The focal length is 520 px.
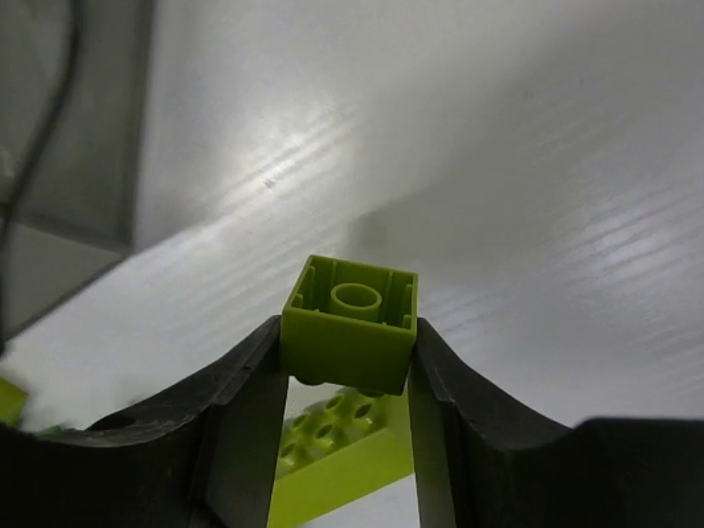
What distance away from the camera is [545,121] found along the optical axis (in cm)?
14.9

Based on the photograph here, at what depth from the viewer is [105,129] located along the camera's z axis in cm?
17.1

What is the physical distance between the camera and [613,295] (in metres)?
0.163

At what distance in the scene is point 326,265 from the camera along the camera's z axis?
0.481 feet

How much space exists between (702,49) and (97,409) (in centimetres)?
24.4

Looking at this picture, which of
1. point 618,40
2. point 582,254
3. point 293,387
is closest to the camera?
point 618,40

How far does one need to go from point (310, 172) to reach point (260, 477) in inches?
3.69

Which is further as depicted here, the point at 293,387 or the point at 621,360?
the point at 293,387

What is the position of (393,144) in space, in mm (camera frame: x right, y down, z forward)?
(13, -36, 158)

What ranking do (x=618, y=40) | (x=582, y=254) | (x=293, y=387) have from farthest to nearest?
(x=293, y=387) → (x=582, y=254) → (x=618, y=40)

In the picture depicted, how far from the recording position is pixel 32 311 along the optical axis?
143 mm

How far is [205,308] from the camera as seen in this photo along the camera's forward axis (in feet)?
0.622

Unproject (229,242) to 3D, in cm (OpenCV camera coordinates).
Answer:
(-4.2, -0.7, 17.9)

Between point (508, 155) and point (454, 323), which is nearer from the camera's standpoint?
point (508, 155)

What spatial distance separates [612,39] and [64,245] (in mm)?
190

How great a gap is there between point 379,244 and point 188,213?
0.215ft

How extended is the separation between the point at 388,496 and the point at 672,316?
12.5cm

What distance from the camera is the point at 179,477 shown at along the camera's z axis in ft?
0.207

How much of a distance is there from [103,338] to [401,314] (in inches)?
4.91

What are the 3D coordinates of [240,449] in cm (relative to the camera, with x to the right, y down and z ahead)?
(-1.9, 3.2, 9.1)

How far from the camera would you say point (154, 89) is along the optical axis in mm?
164

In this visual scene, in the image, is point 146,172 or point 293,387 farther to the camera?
point 293,387

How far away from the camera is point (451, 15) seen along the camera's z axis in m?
0.143
